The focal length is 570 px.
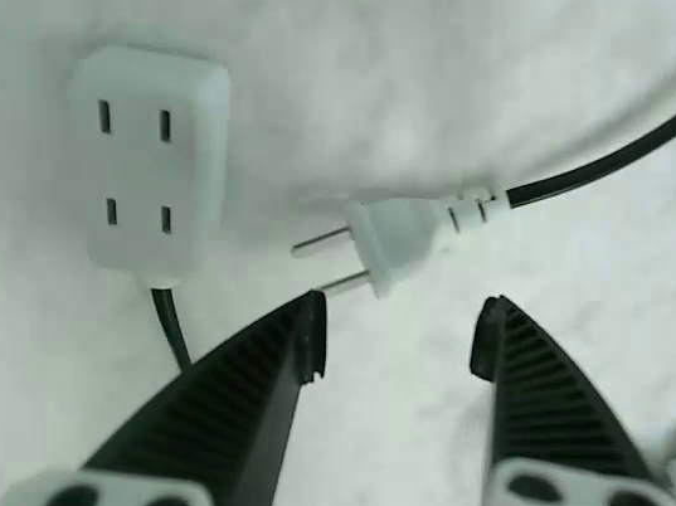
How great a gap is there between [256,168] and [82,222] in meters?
0.049

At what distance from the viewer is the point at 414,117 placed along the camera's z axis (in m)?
0.134

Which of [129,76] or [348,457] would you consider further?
[348,457]

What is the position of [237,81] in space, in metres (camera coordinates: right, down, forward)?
(-0.023, -0.040, 0.131)

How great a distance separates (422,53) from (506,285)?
6.8 cm

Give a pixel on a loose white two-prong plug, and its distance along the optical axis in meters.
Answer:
[393,241], 0.143 meters

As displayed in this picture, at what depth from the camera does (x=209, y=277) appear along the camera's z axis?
0.522ft

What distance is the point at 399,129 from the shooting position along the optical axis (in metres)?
0.135

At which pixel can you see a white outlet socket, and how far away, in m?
[150, 159], 0.131 m

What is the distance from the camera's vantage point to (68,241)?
0.155m

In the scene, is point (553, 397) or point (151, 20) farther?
point (151, 20)

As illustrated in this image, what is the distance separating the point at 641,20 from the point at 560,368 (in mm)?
79

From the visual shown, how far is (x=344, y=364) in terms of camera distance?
17.3 centimetres

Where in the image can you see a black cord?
[626,159]

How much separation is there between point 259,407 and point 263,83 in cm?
7.4

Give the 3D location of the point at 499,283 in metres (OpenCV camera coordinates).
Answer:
(0.045, 0.009, 0.157)

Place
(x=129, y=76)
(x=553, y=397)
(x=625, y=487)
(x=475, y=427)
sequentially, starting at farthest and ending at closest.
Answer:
(x=475, y=427)
(x=129, y=76)
(x=553, y=397)
(x=625, y=487)

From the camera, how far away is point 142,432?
0.087m

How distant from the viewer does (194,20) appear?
4.92 inches

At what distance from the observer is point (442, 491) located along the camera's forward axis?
0.200 m
